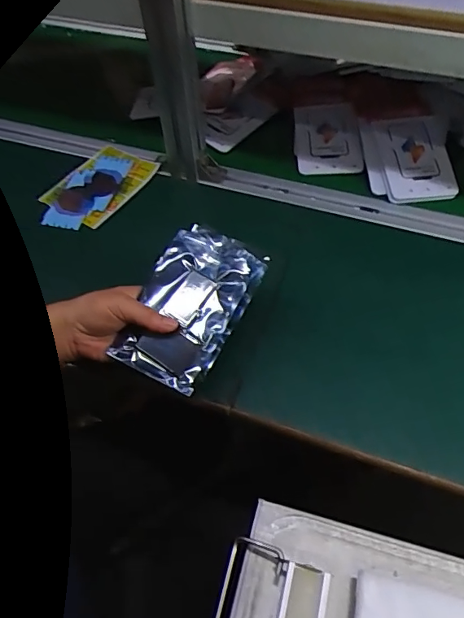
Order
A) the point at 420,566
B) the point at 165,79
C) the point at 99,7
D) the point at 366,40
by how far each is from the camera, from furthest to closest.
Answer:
the point at 165,79, the point at 99,7, the point at 366,40, the point at 420,566

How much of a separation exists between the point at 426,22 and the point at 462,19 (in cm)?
3.0

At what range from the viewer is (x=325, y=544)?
16.31 inches

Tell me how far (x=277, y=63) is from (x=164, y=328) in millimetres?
489

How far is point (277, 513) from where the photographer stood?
0.43 metres

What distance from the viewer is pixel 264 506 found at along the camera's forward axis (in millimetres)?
434

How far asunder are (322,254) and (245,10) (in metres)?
0.27

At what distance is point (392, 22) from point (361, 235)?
0.23 metres

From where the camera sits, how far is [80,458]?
24.68 inches

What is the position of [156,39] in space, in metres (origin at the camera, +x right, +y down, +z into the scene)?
(-0.084, -0.301, 0.533)

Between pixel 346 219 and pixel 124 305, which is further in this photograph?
pixel 346 219

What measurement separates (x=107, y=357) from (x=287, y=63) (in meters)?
0.51

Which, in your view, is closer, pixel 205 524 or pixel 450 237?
pixel 450 237

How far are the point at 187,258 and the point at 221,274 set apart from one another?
0.04 meters

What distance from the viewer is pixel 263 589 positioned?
0.40m

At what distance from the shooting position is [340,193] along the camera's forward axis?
2.039 ft

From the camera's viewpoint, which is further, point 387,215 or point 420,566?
point 387,215

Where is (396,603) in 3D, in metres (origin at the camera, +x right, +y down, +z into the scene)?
(0.125, 0.225, 0.364)

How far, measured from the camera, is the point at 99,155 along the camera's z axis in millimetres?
674

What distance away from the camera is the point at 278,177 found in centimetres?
64.1

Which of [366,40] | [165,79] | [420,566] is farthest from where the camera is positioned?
[165,79]

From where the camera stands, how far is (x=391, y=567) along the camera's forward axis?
1.325 feet

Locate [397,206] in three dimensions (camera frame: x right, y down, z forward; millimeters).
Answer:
(209, -130, 603)
